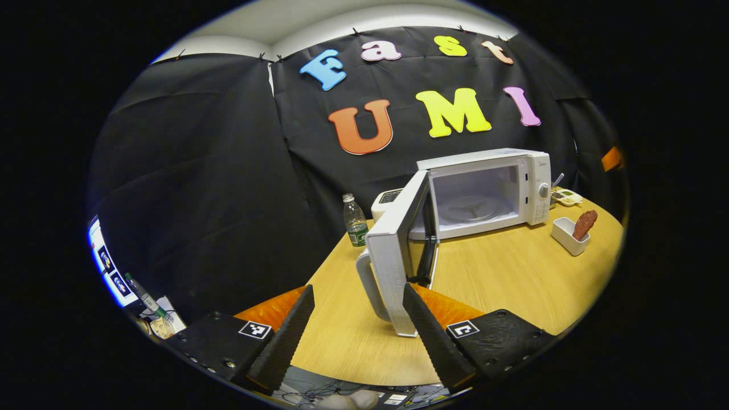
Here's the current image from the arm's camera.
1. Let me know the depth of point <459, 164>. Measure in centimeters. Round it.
39
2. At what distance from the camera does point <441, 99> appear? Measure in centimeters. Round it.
69
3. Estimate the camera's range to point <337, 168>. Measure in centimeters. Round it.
87
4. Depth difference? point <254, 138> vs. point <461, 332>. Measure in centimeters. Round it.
64
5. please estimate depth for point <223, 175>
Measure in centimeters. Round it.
59
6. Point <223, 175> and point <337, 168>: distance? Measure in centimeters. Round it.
54
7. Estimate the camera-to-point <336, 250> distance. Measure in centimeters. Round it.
63
